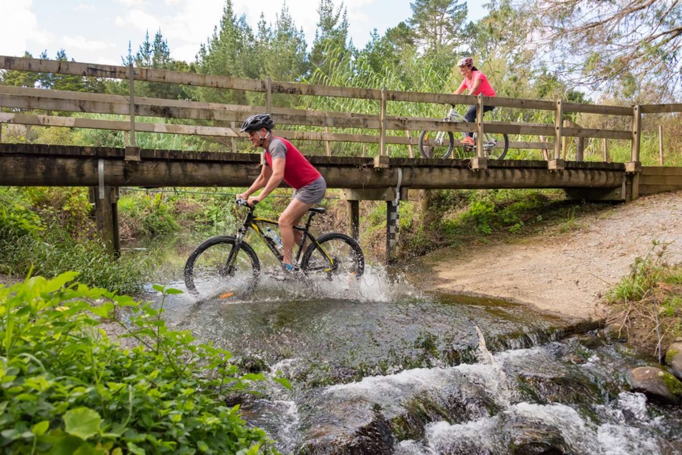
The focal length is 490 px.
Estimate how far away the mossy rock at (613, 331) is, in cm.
536.3
